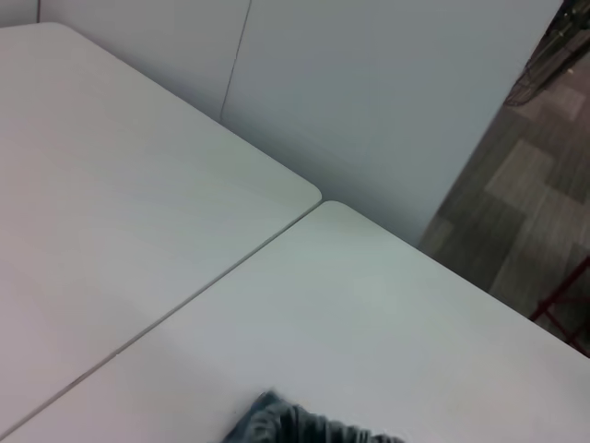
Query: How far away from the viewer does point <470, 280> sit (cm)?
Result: 201.3 centimeters
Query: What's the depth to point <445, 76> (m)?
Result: 0.731 meters
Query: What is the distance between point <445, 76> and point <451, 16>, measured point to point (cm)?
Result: 7.3 centimeters
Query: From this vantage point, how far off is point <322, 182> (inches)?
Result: 35.1 inches
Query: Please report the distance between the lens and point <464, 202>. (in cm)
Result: 243.2 centimeters
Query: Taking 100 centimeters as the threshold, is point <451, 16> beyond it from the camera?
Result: Nope
